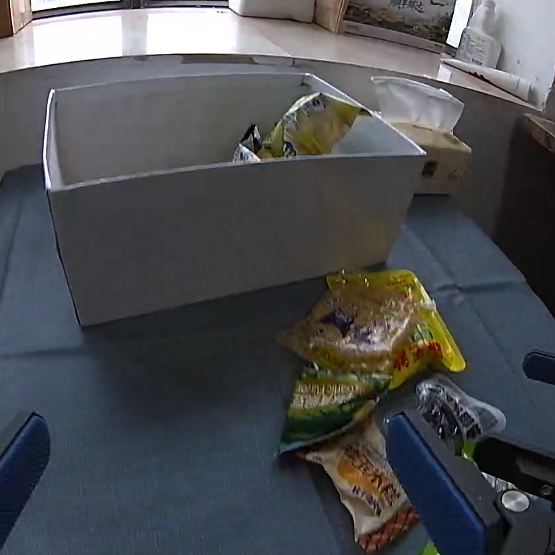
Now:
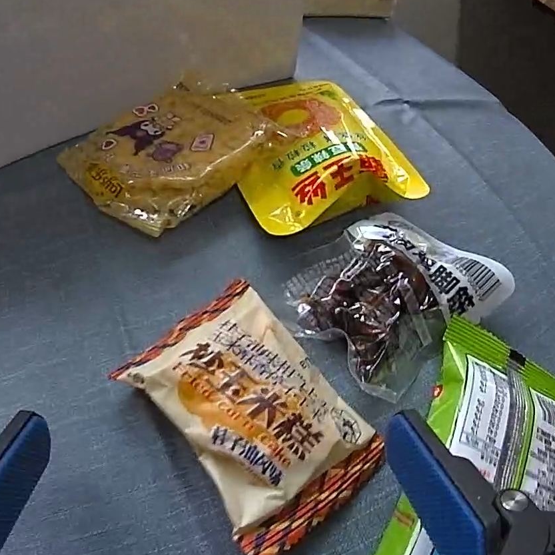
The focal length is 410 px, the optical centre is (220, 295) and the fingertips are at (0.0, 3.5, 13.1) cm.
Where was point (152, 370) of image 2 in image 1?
[325, 455]
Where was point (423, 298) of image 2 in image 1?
[454, 429]
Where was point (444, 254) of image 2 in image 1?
[467, 404]
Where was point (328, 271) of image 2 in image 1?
[406, 410]
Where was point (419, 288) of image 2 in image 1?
[452, 423]
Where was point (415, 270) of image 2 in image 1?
[451, 414]
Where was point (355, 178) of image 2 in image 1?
[424, 356]
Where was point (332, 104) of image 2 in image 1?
[414, 296]
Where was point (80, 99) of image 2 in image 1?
[261, 267]
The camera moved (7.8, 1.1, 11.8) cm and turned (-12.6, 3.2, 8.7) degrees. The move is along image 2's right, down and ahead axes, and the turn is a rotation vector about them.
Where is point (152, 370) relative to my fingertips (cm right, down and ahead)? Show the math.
Same point in image 1: (325, 455)
Lens distortion: too large to triangulate
Estimated depth ≈ 12.1 cm
Right of the camera = (x - centre x) * depth / focal length = (152 - 220) * 12.1 / 410 = -2.0 cm
Down from the camera = (y - centre y) * depth / focal length = (370 - 295) * 12.1 / 410 = 2.2 cm
Offset = (right, down, depth) - fingertips = (-2.0, 2.2, 12.1) - (0.0, 3.5, 13.1) = (-2.0, -1.3, -1.0) cm
Would closing now pinch that exact spot? maybe
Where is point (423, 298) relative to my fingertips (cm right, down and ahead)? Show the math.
Same point in image 1: (454, 429)
Lens distortion: too large to triangulate
Estimated depth ≈ 13.9 cm
Right of the camera ≈ 7.5 cm
Down from the camera ≈ 0.1 cm
Offset = (right, down, depth) - fingertips = (7.5, 0.1, 13.9) - (0.0, 3.5, 13.1) = (7.5, -3.4, 0.8) cm
Would closing now pinch that exact spot? no
